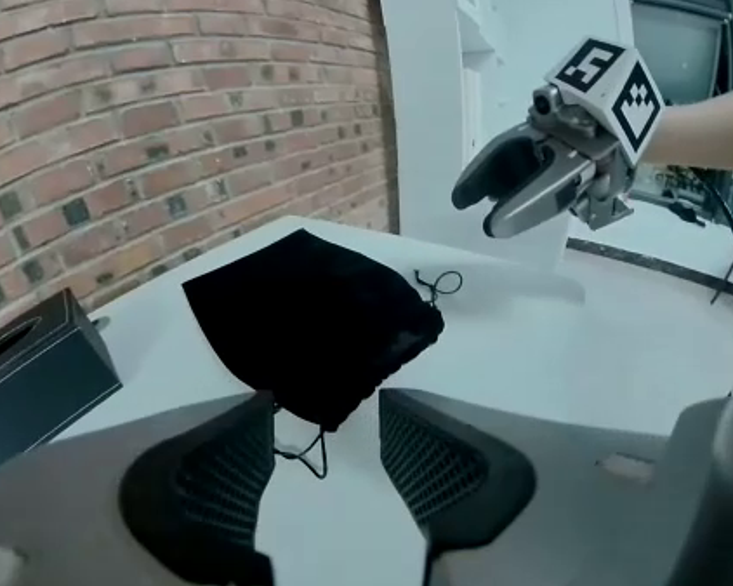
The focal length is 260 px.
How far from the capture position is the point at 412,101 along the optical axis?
0.741 metres

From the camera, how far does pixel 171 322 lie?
29.5cm

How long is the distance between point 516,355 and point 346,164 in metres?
0.740

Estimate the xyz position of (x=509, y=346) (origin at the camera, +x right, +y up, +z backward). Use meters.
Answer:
(0.141, -0.054, -0.249)

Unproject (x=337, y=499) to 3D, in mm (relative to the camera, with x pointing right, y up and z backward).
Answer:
(-14, -136, -150)

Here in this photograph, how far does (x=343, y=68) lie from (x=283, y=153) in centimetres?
35.9

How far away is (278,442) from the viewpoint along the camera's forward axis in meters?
0.181

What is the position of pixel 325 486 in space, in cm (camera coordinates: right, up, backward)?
(-2.3, -13.1, -15.7)

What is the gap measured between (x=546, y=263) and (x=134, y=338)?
3.468 feet

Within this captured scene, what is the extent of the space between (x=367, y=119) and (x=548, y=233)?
27.31 inches

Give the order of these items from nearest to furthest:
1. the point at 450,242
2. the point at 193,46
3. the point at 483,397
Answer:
the point at 483,397 < the point at 193,46 < the point at 450,242

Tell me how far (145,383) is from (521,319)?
1.350 ft

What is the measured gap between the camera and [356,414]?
0.664ft

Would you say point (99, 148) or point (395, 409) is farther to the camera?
point (99, 148)

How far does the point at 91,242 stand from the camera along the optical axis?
0.294 m

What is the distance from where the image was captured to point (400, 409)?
0.299 ft

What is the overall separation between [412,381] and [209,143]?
0.548 m

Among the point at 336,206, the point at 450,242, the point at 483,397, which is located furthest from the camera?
the point at 450,242

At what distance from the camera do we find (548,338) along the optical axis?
25.1cm

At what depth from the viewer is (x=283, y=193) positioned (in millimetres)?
616

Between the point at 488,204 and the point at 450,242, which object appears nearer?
the point at 488,204

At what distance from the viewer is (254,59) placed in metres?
0.414
